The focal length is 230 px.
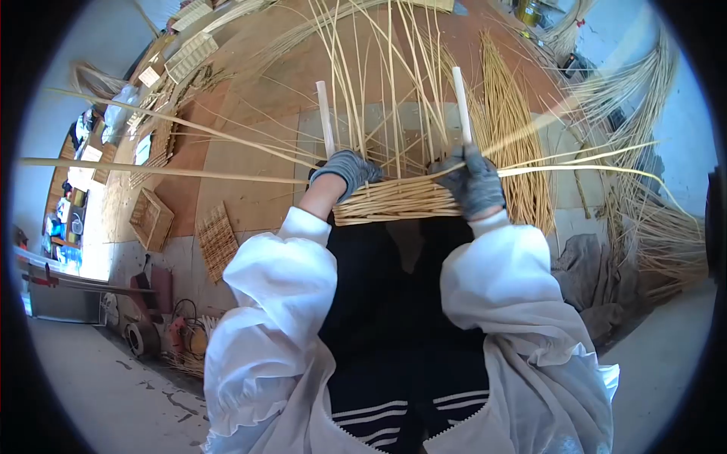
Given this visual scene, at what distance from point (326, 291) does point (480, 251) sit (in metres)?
0.204

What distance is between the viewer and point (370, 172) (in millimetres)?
366

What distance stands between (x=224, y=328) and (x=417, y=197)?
1.125 ft

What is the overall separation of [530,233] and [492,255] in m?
0.060

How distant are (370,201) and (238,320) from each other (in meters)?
0.272

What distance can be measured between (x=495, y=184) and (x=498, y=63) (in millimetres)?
1495

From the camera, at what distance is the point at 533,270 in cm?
24.8

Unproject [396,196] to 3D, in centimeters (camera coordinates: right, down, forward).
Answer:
(4.6, -4.7, 38.2)

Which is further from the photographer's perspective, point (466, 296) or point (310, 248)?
point (466, 296)

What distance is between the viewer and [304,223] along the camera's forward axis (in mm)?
274

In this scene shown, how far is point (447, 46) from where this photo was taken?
1202 mm

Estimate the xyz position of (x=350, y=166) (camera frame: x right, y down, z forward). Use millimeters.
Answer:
(-26, -81, 313)

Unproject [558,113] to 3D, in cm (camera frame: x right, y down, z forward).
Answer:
(125.0, -73.5, 101.5)

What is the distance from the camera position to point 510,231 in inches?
9.67

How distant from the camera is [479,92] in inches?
41.76

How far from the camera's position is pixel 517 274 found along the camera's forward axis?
250 mm

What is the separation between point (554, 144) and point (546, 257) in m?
1.203

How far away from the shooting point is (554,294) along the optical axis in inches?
10.02

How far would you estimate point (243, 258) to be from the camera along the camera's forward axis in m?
0.244
